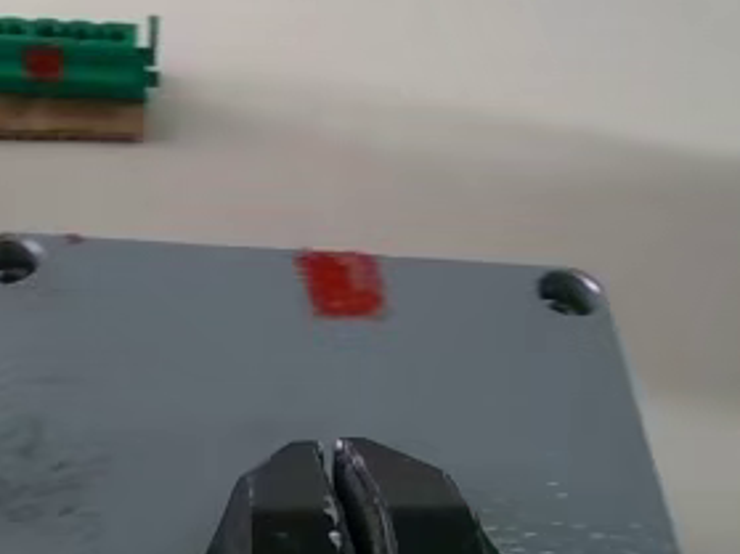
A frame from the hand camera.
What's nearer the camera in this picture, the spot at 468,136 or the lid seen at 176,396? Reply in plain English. The lid seen at 176,396 sits closer.
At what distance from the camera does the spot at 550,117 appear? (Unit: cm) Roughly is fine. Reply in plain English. I'd say 26 centimetres.
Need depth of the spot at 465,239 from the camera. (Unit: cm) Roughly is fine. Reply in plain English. It's 22 centimetres away.
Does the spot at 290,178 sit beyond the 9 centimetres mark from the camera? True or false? true
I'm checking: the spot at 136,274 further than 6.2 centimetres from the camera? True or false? true
